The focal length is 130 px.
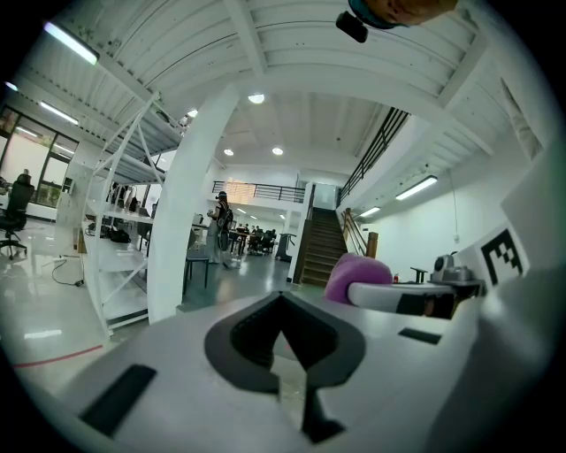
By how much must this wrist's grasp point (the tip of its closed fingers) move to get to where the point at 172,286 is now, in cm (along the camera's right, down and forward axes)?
(-94.6, 47.3, 79.8)

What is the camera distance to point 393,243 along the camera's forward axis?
3093 mm

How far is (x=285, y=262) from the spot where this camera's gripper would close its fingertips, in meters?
4.873

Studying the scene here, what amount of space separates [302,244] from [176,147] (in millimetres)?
2415

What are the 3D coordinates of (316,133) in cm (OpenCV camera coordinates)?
(151.6, -401.5, 500.0)

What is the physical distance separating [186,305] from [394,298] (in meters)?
1.495

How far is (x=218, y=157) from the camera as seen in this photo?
22.628 ft

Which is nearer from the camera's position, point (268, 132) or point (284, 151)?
point (268, 132)

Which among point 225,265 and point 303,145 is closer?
point 225,265

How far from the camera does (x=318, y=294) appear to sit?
2.080 meters

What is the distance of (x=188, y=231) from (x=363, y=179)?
398.4 centimetres

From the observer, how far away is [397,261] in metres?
2.791

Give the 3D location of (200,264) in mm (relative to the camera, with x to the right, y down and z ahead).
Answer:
(-1568, 766, 2302)

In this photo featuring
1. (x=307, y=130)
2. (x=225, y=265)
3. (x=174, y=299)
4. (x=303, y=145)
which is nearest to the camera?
(x=174, y=299)

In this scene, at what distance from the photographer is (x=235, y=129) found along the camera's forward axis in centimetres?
525.2

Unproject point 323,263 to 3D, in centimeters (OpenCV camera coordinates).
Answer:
(98.8, 88.5, 298.8)

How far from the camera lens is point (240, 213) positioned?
7.036m

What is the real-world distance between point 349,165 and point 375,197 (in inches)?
131.65

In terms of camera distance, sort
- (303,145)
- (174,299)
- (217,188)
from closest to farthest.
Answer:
(174,299) < (303,145) < (217,188)

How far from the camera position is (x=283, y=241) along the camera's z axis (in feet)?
16.031

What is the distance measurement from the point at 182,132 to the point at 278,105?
15.692 feet

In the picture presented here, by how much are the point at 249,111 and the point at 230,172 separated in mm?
3712

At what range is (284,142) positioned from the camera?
5.803 metres

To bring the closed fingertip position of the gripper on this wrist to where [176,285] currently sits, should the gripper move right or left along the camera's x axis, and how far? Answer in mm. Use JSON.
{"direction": "left", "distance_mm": 929}

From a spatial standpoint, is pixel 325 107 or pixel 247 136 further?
pixel 247 136

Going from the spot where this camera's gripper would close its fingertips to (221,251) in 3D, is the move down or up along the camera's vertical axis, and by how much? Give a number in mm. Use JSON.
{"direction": "down", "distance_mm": 529}

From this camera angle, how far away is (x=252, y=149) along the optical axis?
638.8 centimetres
